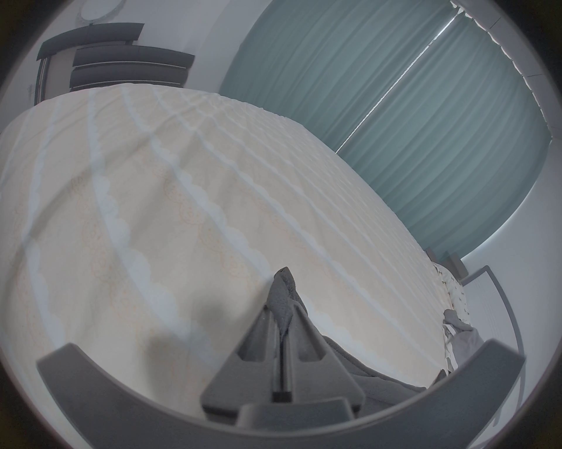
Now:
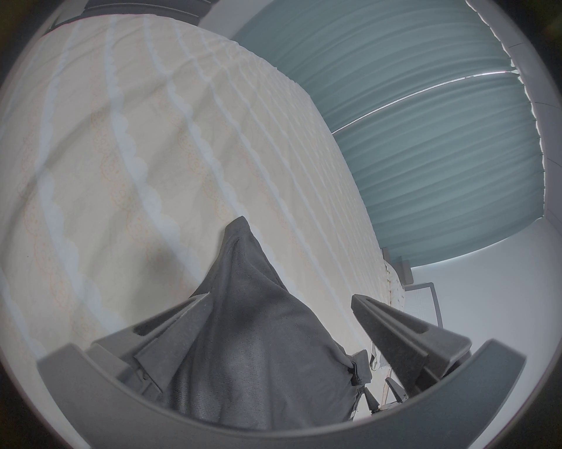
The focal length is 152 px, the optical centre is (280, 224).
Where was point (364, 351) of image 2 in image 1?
[442, 371]
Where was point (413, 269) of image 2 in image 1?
[463, 260]
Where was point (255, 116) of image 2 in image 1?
[252, 152]
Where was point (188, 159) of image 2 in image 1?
[178, 210]
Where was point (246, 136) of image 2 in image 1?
[246, 173]
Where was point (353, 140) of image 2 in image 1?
[358, 152]
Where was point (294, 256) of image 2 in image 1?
[339, 297]
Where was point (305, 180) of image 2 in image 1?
[325, 203]
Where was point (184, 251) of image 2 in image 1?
[184, 328]
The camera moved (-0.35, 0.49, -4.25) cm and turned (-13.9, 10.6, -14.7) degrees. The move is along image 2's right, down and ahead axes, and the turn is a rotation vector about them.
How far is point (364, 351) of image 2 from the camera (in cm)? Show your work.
In image 1: (442, 371)
Lens distortion: too large to triangulate
Estimated depth ≈ 35.7 cm
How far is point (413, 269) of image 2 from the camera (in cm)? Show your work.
In image 1: (463, 260)
Lens distortion: too large to triangulate
Estimated depth ≈ 137.9 cm
